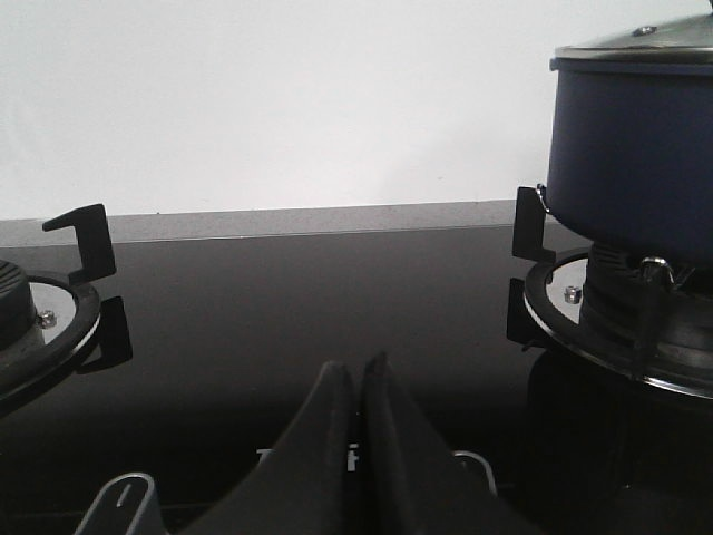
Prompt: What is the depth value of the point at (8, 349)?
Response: 29 centimetres.

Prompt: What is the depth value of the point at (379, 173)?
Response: 55 centimetres.

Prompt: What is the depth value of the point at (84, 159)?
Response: 54 centimetres.

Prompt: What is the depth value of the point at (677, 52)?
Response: 21 centimetres.

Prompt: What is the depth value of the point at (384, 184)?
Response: 56 centimetres.

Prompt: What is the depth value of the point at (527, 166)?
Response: 56 centimetres.

